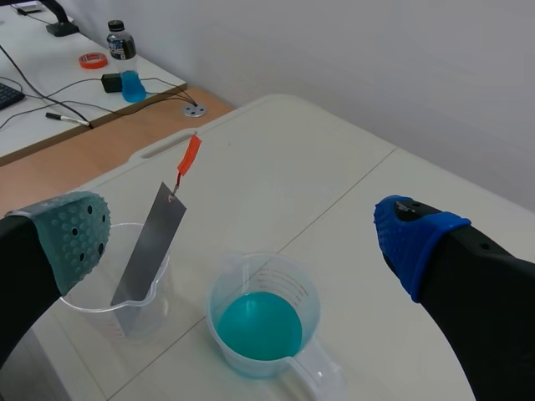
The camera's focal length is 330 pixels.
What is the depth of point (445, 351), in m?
0.329
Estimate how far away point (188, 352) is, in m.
0.315
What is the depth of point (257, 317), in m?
0.316
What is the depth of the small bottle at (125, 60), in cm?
87.7
